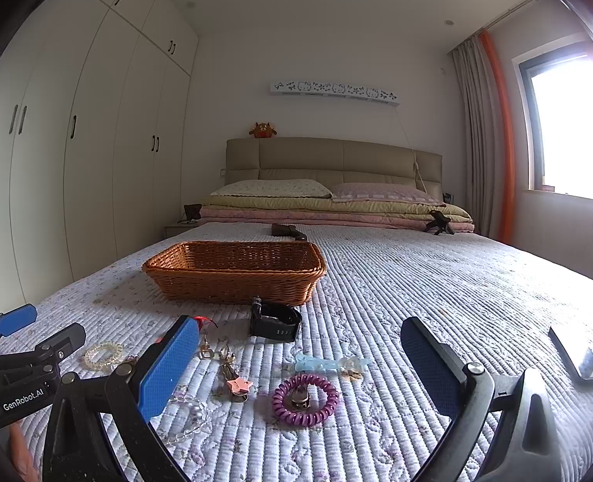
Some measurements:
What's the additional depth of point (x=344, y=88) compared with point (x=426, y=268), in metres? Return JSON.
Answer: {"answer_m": 1.221}
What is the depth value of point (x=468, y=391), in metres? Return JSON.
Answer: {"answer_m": 0.049}
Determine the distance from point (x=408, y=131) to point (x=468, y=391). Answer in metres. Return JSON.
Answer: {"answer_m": 2.324}
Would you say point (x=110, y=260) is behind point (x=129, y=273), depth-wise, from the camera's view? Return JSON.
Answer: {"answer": true}
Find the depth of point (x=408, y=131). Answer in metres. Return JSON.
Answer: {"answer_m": 1.867}
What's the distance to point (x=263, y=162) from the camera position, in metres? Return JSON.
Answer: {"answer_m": 1.831}
